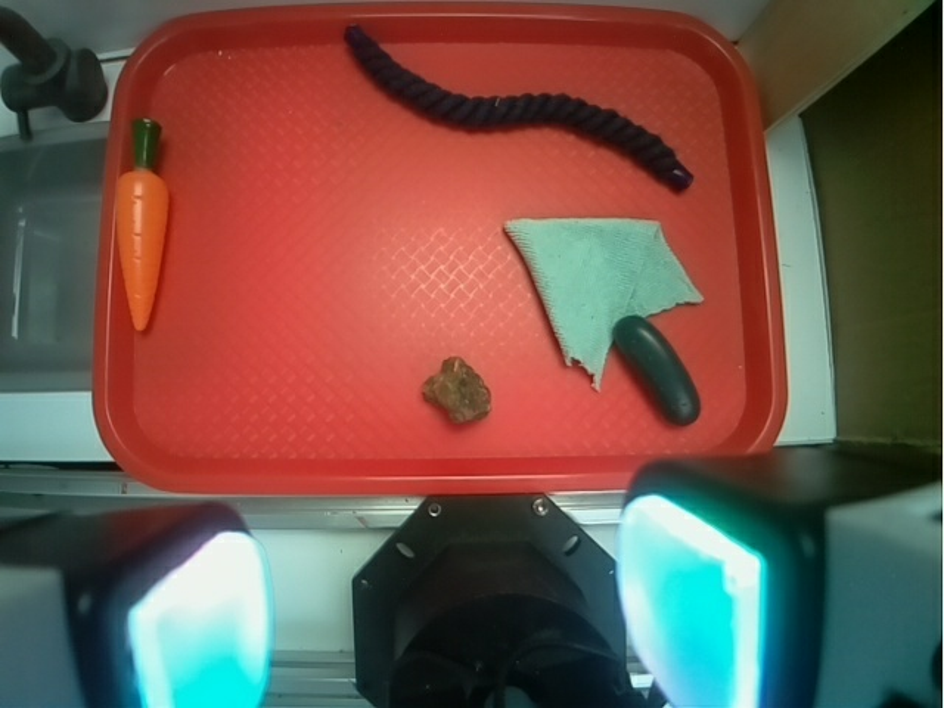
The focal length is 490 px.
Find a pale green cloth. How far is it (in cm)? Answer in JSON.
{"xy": [599, 280], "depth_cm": 28.8}
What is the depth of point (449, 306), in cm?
29.5
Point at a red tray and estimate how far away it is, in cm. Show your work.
Location: (294, 465)
Opposite edges: (101, 249), (775, 249)
Apparent size = 775 − 101 = 674 px
Actual size ≈ 41.4 cm
Distance from the camera = focal length × actual size ÷ apparent size = 490 × 41.4 ÷ 674 = 30.1 cm
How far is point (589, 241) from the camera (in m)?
0.29
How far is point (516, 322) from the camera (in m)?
0.29
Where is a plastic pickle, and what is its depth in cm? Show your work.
Location: (660, 369)
Opposite edges: (622, 318), (694, 419)
Apparent size = √((694 − 622)² + (419 − 318)²) = 124 px
Actual size ≈ 7.1 cm
Distance from the camera = focal length × actual size ÷ apparent size = 490 × 7.1 ÷ 124 = 28.1 cm
